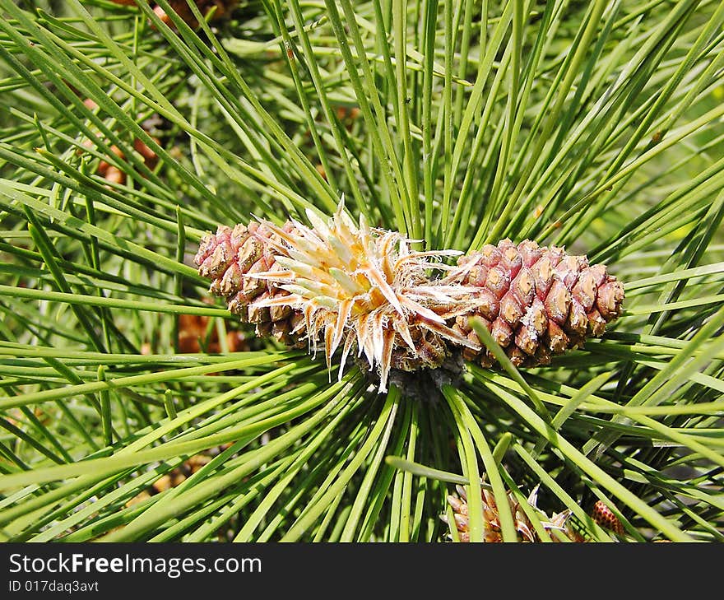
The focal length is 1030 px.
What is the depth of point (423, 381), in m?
0.207
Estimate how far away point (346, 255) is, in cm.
17.8
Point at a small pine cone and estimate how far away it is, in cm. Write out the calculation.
Pixel: (535, 300)
Endpoints: (446, 281), (620, 303)
Apparent size = √((620 - 446)² + (303 - 281)²) = 175 px
Real size ≈ 3.1 cm
Depth = focal length · real size / apparent size = 1030 · 3.1 / 175 = 18.2 cm
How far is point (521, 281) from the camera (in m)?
0.181
